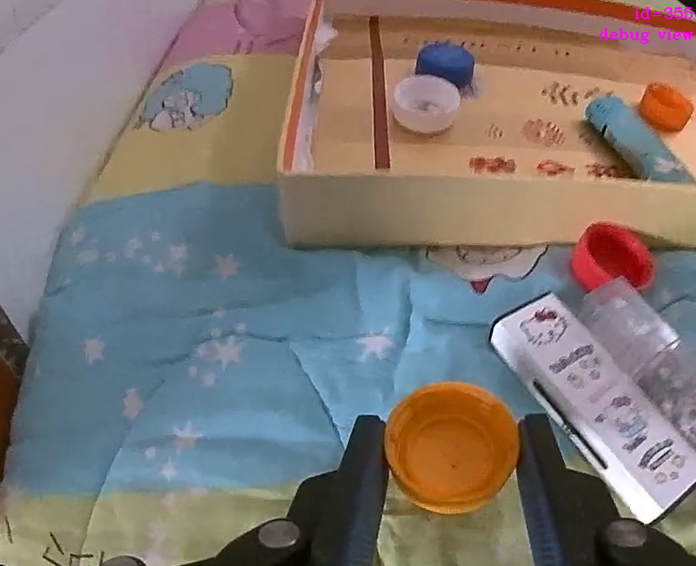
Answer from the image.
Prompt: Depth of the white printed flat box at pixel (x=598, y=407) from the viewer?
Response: 13.7cm

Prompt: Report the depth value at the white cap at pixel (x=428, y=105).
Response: 24.1cm

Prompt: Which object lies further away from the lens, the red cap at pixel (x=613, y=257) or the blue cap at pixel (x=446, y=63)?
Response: the blue cap

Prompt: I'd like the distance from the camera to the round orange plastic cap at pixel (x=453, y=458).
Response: 11.8cm

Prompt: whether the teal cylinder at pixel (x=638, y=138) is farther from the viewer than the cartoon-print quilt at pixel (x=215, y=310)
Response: yes

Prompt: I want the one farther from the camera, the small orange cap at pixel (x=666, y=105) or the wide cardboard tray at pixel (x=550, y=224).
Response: the small orange cap

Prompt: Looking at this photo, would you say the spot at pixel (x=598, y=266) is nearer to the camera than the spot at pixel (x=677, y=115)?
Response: yes

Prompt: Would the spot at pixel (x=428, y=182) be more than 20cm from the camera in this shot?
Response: no

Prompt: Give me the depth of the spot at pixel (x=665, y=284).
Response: 17.6cm

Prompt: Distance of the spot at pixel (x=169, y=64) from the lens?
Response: 30.4cm

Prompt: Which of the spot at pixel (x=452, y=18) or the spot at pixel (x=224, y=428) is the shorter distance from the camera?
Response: the spot at pixel (x=224, y=428)

